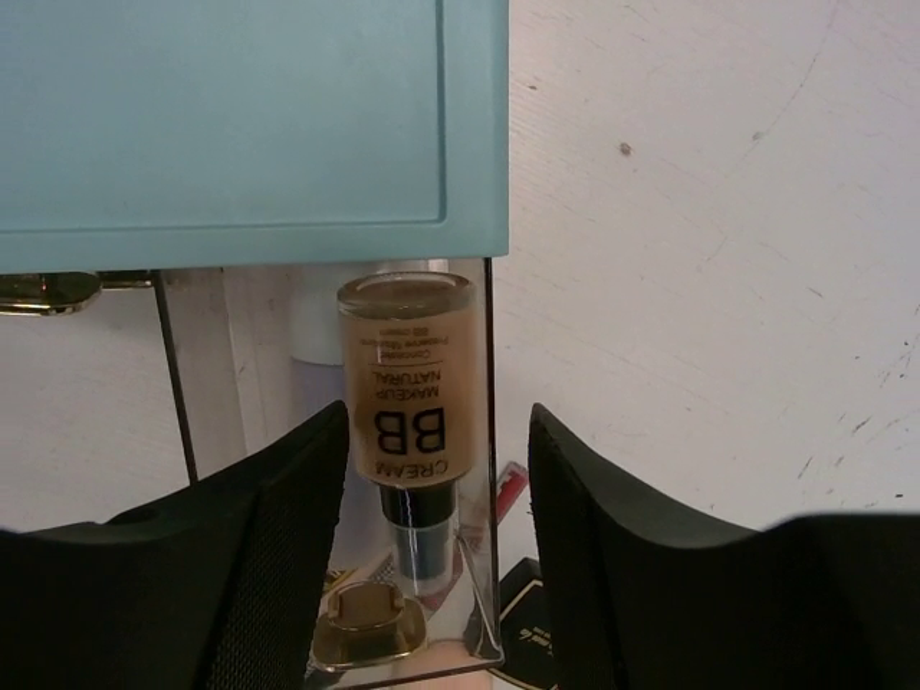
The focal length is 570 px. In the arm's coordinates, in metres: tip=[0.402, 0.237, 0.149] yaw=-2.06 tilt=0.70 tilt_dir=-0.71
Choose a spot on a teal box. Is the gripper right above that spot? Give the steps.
Teal box: at (180, 132)
Going straight down, the gripper lands at: (436, 416)
Gap right in the image: about -0.055 m
Gap up in the image: about 0.067 m
Image right, in the arm's axes = (cos(yaw), sin(yaw)) = (cos(-2.06), sin(-2.06)) = (-0.470, -0.883)
Image up, in the arm's axes = (-sin(yaw), cos(yaw)) = (0.883, -0.470)
Move = gap right * image right + gap up * image up = -0.055 * (-0.470, -0.883) + 0.067 * (0.883, -0.470) = (0.085, 0.017) m
Goal = tip + move = (0.402, 0.237) + (0.085, 0.017) = (0.487, 0.254) m
Distance to move = sqrt(0.085^2 + 0.017^2) = 0.087 m
Lined up (within 0.02 m)? 0.087 >= 0.02, so no
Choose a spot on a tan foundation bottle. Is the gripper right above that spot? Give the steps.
Tan foundation bottle: at (410, 324)
Going straight down, the gripper lands at: (436, 416)
Gap right in the image: about -0.008 m
Gap up in the image: about 0.026 m
Image right, in the arm's axes = (cos(yaw), sin(yaw)) = (cos(-2.06), sin(-2.06)) = (-0.470, -0.883)
Image up, in the arm's axes = (-sin(yaw), cos(yaw)) = (0.883, -0.470)
Move = gap right * image right + gap up * image up = -0.008 * (-0.470, -0.883) + 0.026 * (0.883, -0.470) = (0.027, -0.005) m
Goal = tip + move = (0.402, 0.237) + (0.027, -0.005) = (0.429, 0.232) m
Distance to move = sqrt(0.027^2 + (-0.005)^2) = 0.027 m
Lined up (within 0.02 m)? 0.027 >= 0.02, so no
